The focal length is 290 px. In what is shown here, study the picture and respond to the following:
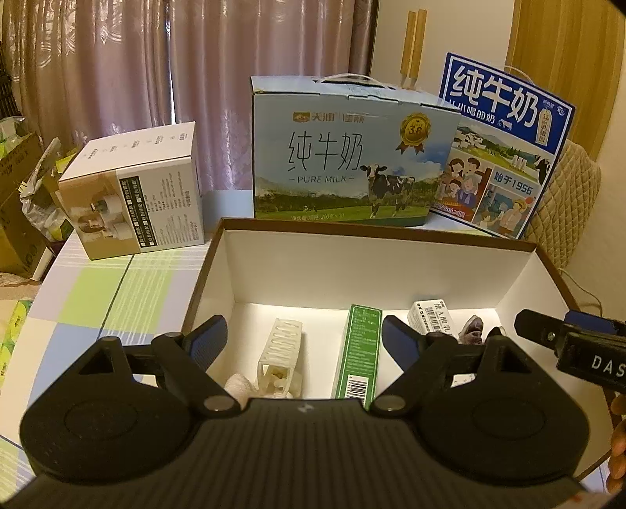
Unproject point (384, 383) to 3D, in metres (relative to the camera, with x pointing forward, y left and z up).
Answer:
(0.259, -0.077, -0.132)

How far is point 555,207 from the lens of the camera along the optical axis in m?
0.51

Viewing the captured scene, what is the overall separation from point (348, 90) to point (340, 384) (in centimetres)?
30.6

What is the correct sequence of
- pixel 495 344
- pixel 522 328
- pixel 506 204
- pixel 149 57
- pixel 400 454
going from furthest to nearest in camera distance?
pixel 149 57
pixel 506 204
pixel 522 328
pixel 495 344
pixel 400 454

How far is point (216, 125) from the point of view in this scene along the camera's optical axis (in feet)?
3.86

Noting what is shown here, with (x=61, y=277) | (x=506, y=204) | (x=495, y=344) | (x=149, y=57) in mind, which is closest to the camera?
(x=495, y=344)

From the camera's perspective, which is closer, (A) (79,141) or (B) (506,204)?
(B) (506,204)

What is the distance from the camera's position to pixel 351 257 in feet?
0.88

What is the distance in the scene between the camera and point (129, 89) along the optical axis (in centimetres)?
97.9

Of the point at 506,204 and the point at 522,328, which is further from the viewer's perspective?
the point at 506,204

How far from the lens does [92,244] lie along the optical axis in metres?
0.32

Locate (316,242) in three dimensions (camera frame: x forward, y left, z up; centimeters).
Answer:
(25.9, -0.9, 0.7)

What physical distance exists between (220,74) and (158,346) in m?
1.26

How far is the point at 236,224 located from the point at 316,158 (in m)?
0.14

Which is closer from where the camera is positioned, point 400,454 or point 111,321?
point 400,454

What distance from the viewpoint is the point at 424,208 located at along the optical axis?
1.418ft

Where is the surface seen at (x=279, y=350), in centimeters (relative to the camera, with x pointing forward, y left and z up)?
(24.1, 2.3, -8.7)

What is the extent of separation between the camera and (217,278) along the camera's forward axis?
23.8 centimetres

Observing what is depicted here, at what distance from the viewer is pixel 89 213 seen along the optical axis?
0.960 feet

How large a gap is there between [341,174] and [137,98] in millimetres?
1188

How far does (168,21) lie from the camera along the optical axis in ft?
2.64

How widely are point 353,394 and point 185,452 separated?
179mm

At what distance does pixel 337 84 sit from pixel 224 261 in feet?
0.84
